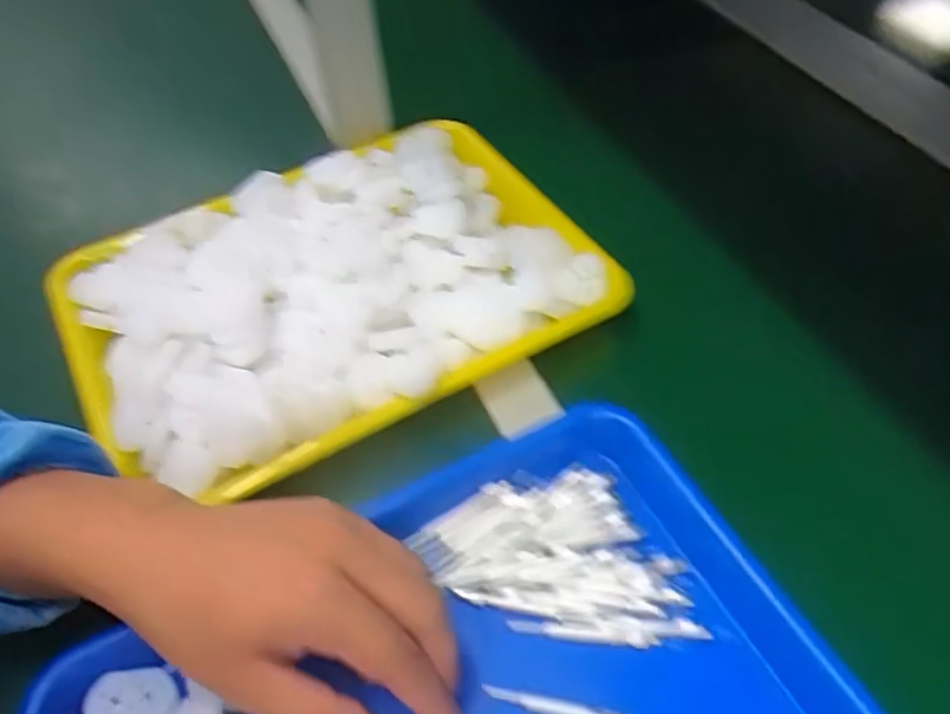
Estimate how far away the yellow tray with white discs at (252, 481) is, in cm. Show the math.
Endpoints: (84, 422), (596, 241)
Actual span ≈ 35.2 cm
Span in the image = √((596 - 84)² + (422 - 241)²) = 543 px
Focal length ≈ 720 px
Distance from the camera = focal length · actual span / span in the image = 720 · 35.2 / 543 = 46.7 cm
